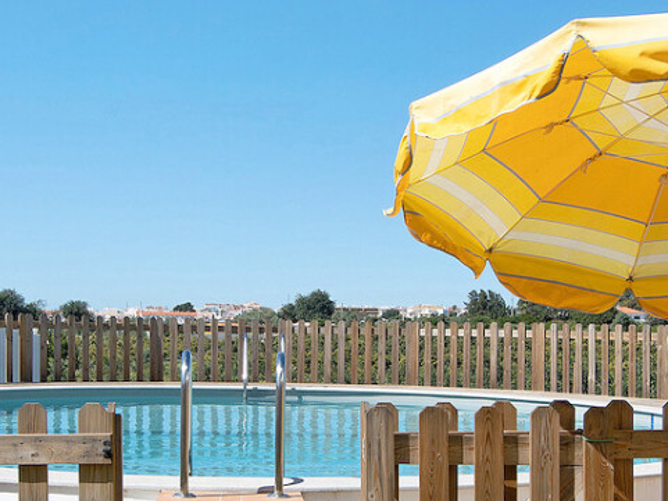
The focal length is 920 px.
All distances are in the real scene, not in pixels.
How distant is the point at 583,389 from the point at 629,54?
48.1 feet

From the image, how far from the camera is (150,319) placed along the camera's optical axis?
18.3 metres

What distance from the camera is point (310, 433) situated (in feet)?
39.3

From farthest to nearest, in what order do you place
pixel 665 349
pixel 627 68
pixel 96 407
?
pixel 665 349 → pixel 96 407 → pixel 627 68

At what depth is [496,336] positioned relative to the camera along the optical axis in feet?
57.5

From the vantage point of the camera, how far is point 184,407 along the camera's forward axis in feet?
19.4

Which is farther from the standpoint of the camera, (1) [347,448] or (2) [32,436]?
(1) [347,448]

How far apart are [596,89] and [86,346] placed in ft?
51.1

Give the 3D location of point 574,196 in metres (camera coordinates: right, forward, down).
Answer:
(1.16, 4.63, -0.25)

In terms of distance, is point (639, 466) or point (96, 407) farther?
point (639, 466)

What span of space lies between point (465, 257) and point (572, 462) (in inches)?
51.0

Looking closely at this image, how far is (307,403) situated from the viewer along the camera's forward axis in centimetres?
1631

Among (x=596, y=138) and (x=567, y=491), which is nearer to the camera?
(x=567, y=491)

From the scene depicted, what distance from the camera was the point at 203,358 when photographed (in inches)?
733

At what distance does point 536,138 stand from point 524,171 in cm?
18

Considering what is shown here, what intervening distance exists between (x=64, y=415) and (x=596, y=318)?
104ft

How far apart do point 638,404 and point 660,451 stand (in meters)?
12.1

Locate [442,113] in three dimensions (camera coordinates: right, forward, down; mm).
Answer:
(372, 3325, -472)

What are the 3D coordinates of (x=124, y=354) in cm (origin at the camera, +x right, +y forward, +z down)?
(-427, 1826, 213)

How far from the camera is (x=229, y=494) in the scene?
18.8 ft

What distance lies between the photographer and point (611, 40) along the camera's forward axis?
2930 mm

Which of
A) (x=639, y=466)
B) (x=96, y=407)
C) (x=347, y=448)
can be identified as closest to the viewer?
(x=96, y=407)

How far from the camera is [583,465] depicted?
3.70 m
